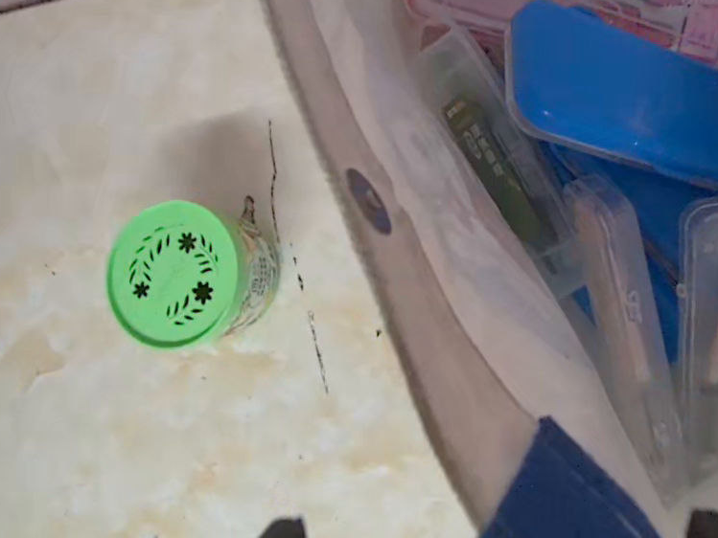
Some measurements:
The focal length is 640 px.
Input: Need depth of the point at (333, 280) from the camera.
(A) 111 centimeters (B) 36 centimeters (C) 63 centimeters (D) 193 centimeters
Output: B
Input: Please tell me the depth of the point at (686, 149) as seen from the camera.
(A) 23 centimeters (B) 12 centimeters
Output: A
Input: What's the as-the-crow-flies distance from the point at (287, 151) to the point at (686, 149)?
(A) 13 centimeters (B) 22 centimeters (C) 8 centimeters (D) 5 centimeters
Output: B
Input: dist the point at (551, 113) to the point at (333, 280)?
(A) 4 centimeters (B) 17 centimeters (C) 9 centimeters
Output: B
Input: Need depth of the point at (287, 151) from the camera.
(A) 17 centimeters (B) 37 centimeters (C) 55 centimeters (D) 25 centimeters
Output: B
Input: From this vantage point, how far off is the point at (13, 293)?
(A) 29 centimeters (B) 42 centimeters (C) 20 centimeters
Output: B
